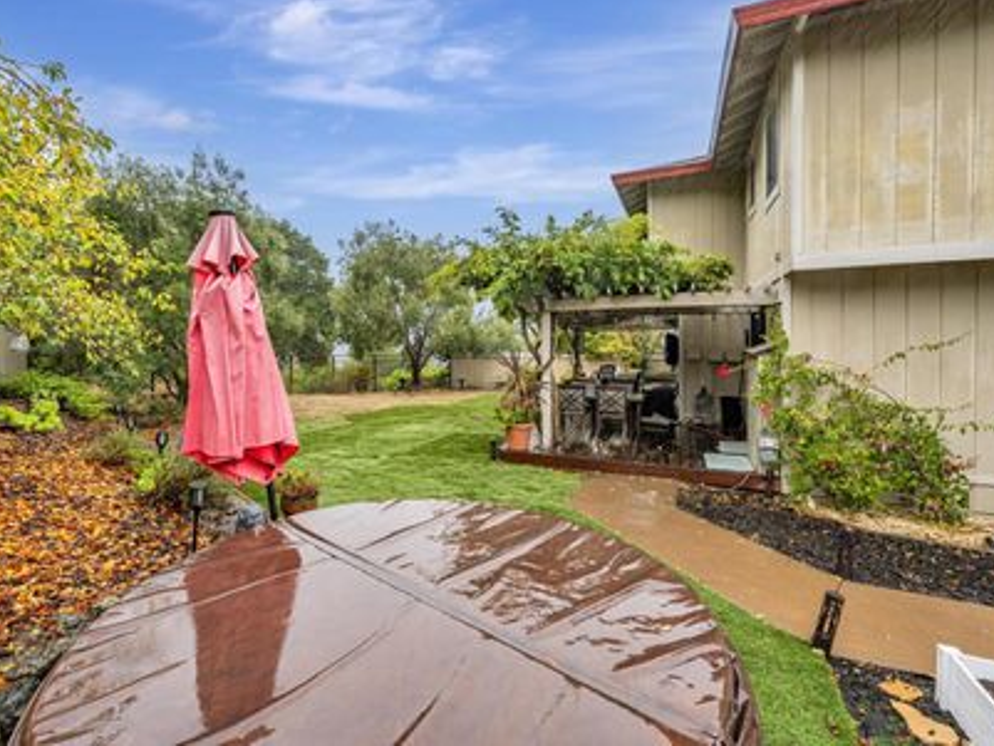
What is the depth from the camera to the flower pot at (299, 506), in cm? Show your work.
Edges: (280, 507), (318, 503)
Actual size across the line of sight ~ 36.4 cm
Size in pixels = sqrt((318 - 280)**2 + (507 - 503)**2) = 38 px
Focal length ~ 530 px
Distance = focal length * actual size / size in pixels = 530 * 36.4 / 38 = 507.7 cm
